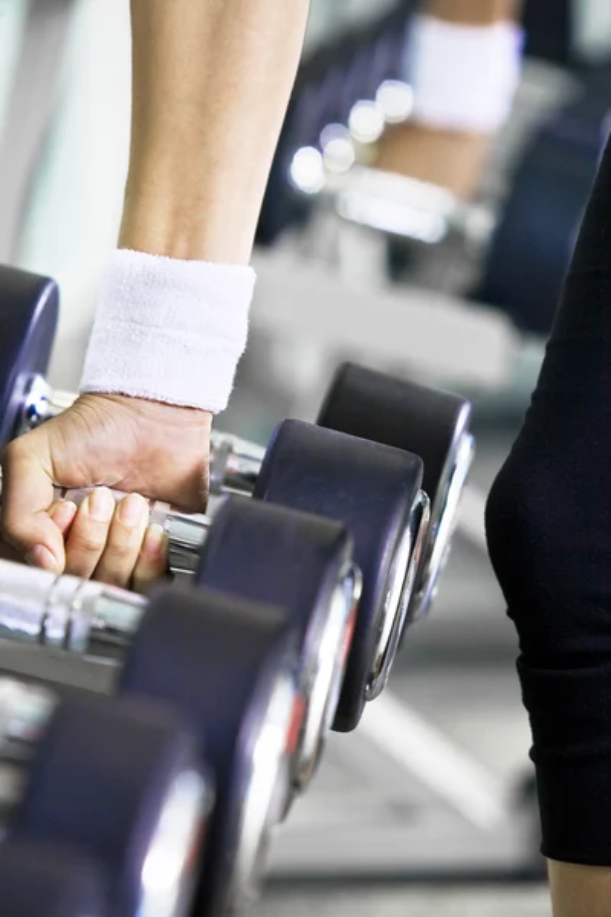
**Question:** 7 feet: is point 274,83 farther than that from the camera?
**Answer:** Nope.

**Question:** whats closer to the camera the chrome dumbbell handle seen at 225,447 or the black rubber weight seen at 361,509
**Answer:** The black rubber weight.

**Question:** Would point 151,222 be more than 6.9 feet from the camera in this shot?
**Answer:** Nope.

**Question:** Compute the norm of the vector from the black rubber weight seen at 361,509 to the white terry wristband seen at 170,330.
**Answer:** 0.5 feet.

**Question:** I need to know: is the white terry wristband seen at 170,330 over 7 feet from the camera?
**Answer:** Nope.

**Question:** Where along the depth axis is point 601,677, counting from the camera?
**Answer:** 3.8 feet.

